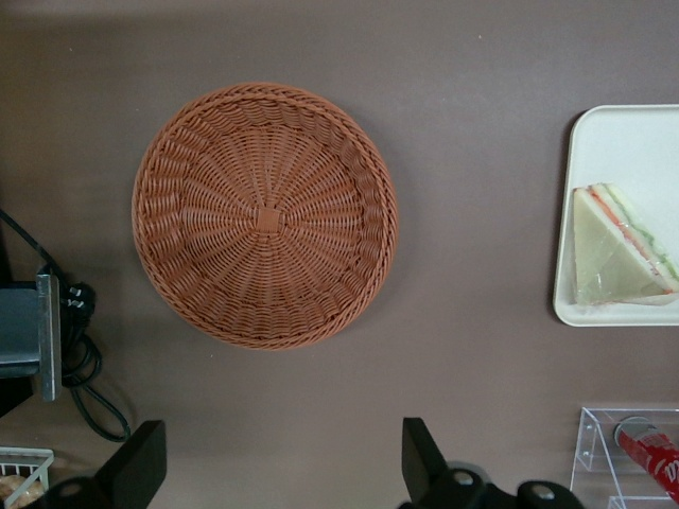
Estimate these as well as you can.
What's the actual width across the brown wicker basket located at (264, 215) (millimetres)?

Close to 292 mm.

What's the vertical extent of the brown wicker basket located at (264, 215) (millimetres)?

It's 58 mm tall.

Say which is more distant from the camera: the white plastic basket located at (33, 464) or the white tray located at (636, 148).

I think the white plastic basket.

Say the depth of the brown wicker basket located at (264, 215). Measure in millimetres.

Roughly 490 mm.

